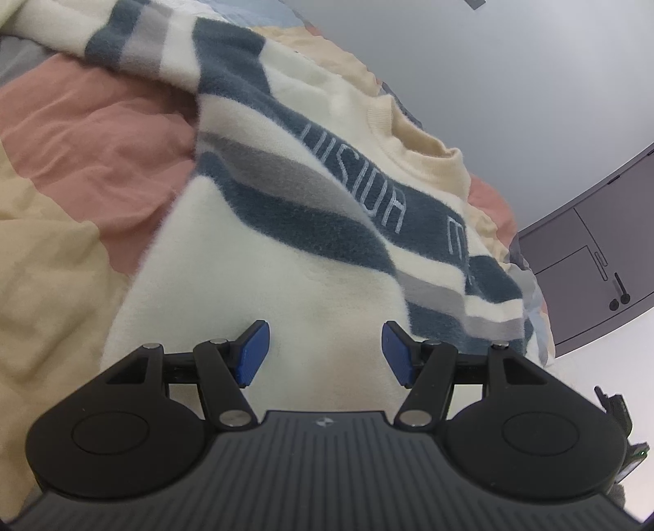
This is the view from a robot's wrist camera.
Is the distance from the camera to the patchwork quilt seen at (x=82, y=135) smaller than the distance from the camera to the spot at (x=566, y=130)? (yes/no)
Yes.
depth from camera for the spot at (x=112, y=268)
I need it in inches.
Roughly 5.2 inches from the viewpoint.
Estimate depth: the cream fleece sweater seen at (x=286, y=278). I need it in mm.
Its depth is about 193 millimetres.
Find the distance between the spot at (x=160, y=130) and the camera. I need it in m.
Estimated at 0.186 metres.
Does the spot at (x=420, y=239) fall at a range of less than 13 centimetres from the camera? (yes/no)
No.
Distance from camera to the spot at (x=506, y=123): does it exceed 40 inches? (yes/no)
Yes.
